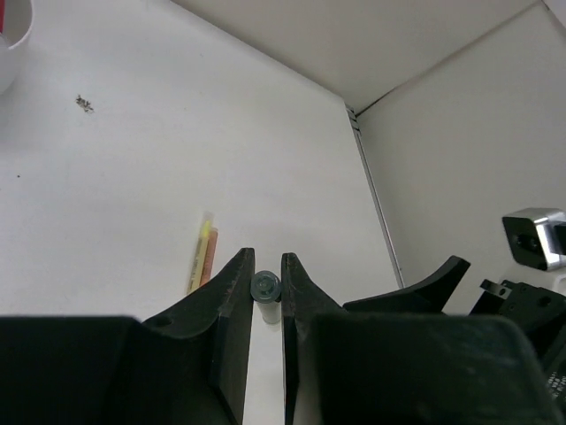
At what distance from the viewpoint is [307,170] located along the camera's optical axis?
66.0 cm

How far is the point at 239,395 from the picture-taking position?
101mm

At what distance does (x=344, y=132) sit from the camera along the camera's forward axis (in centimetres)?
83.1

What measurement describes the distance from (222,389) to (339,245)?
23.00 inches

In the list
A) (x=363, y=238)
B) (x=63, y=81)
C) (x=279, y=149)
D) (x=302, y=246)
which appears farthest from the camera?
(x=363, y=238)

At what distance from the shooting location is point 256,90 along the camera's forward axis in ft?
2.102

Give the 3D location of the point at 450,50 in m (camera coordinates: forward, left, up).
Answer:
(0.801, -0.401, 0.391)

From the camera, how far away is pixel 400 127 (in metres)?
0.893

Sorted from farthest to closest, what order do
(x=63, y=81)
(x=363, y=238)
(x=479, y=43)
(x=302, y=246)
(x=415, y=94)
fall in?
1. (x=415, y=94)
2. (x=479, y=43)
3. (x=363, y=238)
4. (x=302, y=246)
5. (x=63, y=81)

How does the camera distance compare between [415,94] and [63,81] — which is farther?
[415,94]

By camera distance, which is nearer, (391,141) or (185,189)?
(185,189)

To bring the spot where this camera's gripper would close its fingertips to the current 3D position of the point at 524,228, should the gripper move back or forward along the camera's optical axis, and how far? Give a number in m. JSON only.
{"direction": "forward", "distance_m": 0.102}

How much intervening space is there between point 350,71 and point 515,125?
14.62 inches

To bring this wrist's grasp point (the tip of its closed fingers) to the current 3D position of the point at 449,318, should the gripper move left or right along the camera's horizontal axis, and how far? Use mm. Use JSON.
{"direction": "right", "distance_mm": 22}

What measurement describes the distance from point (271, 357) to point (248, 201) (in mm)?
220

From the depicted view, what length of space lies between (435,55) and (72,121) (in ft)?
2.576

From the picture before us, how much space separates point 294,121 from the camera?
0.693 meters

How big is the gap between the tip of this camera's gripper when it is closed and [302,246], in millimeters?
421

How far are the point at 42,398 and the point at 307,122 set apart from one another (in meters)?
0.733

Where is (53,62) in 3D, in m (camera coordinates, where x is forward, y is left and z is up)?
(0.387, 0.256, 0.176)

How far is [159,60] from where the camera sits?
50.0 cm

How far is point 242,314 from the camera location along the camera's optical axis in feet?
0.348

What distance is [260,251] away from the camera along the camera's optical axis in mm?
500

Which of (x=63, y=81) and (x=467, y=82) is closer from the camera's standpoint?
(x=63, y=81)

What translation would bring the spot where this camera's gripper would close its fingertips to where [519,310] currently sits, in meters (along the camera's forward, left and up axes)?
(0.070, -0.160, -0.042)

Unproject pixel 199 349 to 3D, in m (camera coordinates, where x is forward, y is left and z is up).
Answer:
(0.053, 0.012, -0.020)

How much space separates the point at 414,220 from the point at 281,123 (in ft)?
1.392
